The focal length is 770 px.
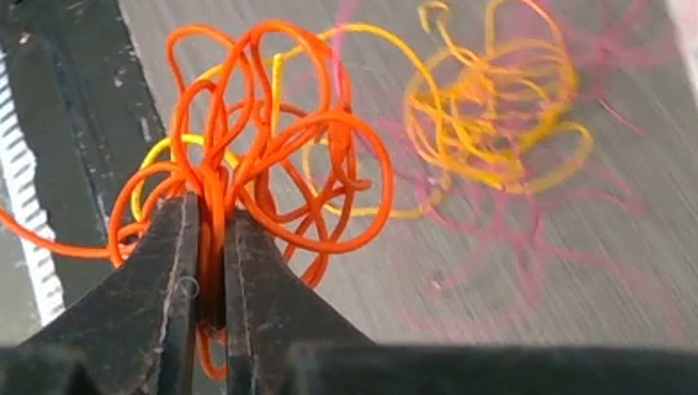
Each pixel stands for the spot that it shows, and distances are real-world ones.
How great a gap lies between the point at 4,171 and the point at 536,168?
0.344 metres

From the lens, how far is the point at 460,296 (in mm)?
371

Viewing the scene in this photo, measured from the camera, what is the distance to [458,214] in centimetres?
37.6

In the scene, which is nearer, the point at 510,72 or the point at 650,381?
the point at 650,381

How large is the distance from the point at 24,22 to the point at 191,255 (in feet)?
1.533

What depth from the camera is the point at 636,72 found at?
35.4cm

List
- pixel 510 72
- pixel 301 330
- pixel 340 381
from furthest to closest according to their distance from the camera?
pixel 510 72
pixel 301 330
pixel 340 381

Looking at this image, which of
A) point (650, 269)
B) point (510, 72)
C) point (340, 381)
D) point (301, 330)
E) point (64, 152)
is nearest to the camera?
point (340, 381)

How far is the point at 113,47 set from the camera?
0.476 m

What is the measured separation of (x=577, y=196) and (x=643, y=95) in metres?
0.052

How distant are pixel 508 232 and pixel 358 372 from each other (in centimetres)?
33.9

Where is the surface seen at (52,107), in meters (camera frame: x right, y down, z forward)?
(-0.197, -0.059, 0.487)

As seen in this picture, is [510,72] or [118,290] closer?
[118,290]

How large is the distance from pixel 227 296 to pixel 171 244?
0.021 m

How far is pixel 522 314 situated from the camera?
0.359m

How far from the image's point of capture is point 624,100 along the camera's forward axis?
13.96 inches

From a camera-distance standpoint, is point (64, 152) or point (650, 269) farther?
point (64, 152)

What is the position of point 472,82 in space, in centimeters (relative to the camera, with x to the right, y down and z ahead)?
(5.8, -5.6, 38.1)

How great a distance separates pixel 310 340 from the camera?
85 mm

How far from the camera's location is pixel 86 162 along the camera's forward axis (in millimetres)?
471

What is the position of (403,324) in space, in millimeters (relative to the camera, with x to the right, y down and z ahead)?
(24, 60, 380)

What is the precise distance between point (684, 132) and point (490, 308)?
0.111 m

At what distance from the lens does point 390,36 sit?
40.2cm
